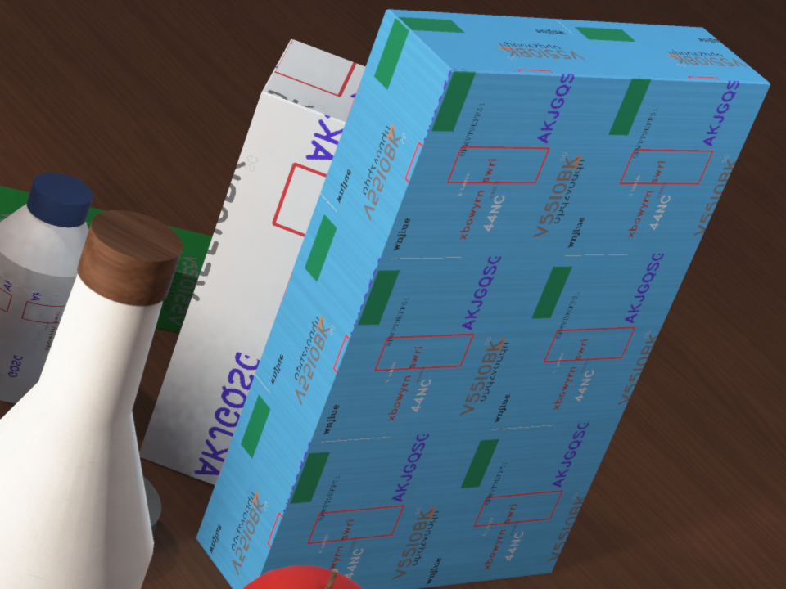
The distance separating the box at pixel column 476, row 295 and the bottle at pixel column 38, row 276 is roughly 23 cm.
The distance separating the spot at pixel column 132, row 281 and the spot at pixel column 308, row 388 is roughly 34 cm.
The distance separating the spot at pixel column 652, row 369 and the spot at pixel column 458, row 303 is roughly 41 cm.
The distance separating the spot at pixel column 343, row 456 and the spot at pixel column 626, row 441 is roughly 32 cm.
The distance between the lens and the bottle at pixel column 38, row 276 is 119 cm.
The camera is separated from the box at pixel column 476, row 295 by 110 cm.
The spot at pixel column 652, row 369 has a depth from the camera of 148 cm.
